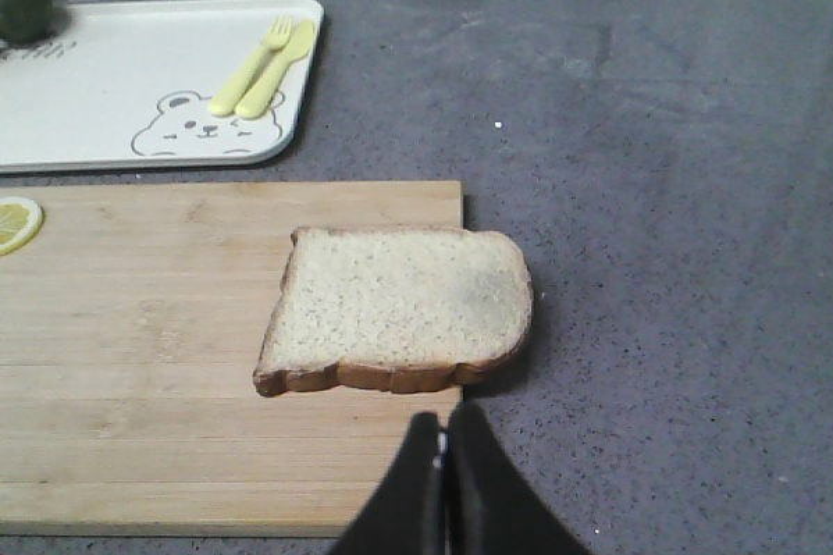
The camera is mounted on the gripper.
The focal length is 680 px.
So is the bread left of the fingers, or right of them? Reply in plain English. The bread lies to the gripper's left.
Left/right offset of the cutting board at (136, 429) with respect to the end effector? No need to be exact. Reply in plain English. I need to move sideways to line up with the cutting board at (136, 429), and the move is 15 cm left.
Advance the TCP 8.7 cm along its approach direction: would it remain short of the cutting board at (136, 429)? Write 1 for yes and 0 for no. 1
